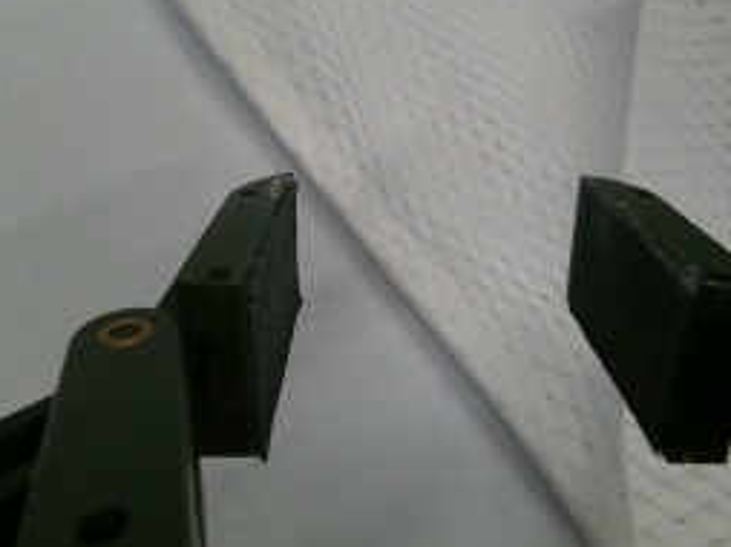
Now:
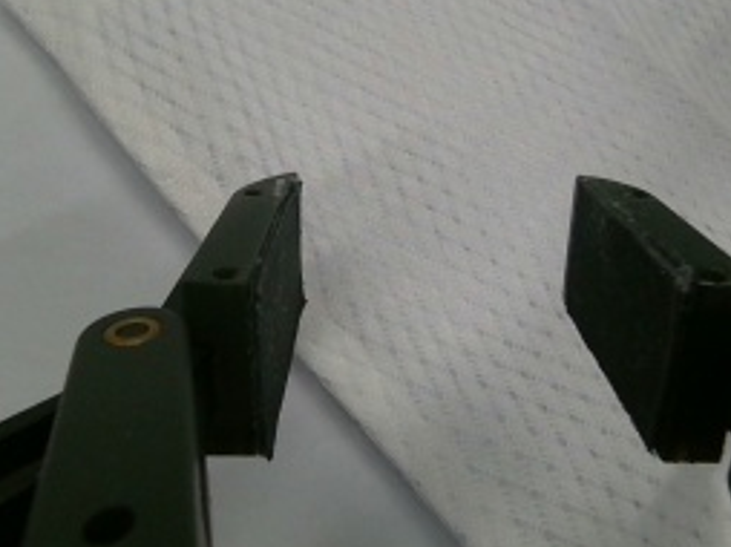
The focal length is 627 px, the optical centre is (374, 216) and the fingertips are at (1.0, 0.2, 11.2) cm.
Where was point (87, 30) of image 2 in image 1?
out of view
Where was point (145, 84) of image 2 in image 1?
[237, 3]
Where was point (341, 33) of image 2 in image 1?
out of view
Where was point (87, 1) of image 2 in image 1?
out of view
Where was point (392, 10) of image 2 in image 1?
out of view
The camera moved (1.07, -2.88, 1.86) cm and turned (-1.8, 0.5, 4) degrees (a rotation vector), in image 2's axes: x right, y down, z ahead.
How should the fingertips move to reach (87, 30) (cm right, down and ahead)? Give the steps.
In image 1: out of view, so can't triangulate
Depth ≈ 15.3 cm
Right of the camera = (x − centre x) × depth ÷ focal length = (87 − 374) × 15.3 ÷ 627 = -7.0 cm
Down from the camera = (y − centre y) × depth ÷ focal length = (30 − 216) × 15.3 ÷ 627 = -4.5 cm
Offset = (right, down, depth) − fingertips = (-7.0, -4.5, 15.3) − (1.0, 0.2, 11.2) = (-8.0, -4.7, 4.1) cm
If I closed now, would that point be between the fingertips? no
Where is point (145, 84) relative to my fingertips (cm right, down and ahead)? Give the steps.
In image 1: (237, 3)
Lens distortion: small
With the camera's turn undone = (237, 3) rotated by (1.8, -0.5, -4) degrees = (214, -9)
Disparity in y = -9 − 84 = -93 px
Pixels from centre = -9 − 216 = -225 px
Depth = (focal length × move down − pixels from centre × move ahead) ÷ disparity = (627 × (-2.88) − (-225) × 1.86) ÷ (-93) = (-1805.76 − (-418.5)) ÷ (-93) = -1387.26 ÷ (-93) = 14.9 cm
Right of the camera = (x − centre x) × depth ÷ focal length = (145 − 374) × 14.9 ÷ 627 = -5.4 cm
Down from the camera = (y − centre y) × depth ÷ focal length = (84 − 216) × 14.9 ÷ 627 = -3.1 cm
Offset = (right, down, depth) − fingertips = (-5.4, -3.1, 14.9) − (1.0, 0.2, 11.2) = (-6.4, -3.3, 3.7) cm
If I closed now, would that point be between the fingertips? no
